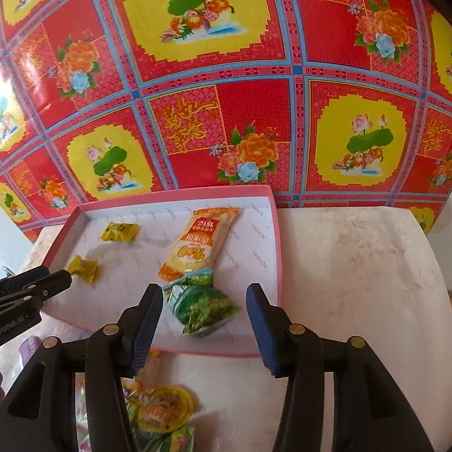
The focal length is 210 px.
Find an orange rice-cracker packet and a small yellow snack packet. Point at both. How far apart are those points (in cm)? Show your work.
Orange rice-cracker packet: at (198, 245), depth ≈ 19.8 cm
Small yellow snack packet: at (80, 267), depth ≈ 21.8 cm
Gap in the image plane ≈ 14.3 cm
Depth gap = 21.8 − 19.8 = 2.0 cm
Distance = √(gap in the image plane² + depth gap²) = √(14.3² + 2.0²) = 14.4 cm
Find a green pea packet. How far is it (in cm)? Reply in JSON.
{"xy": [202, 308], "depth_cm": 14.8}
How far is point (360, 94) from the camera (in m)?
0.12
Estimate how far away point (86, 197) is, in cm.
27.7
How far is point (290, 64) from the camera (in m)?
0.13
